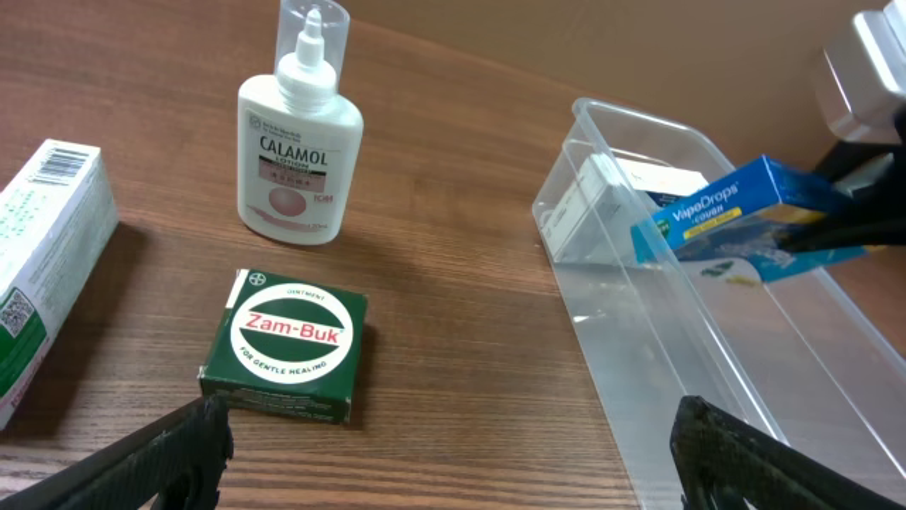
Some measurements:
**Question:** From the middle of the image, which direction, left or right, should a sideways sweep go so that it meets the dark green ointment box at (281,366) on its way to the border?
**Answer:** left

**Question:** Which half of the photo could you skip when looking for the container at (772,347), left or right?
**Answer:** left

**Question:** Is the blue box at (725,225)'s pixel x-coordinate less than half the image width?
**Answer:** no

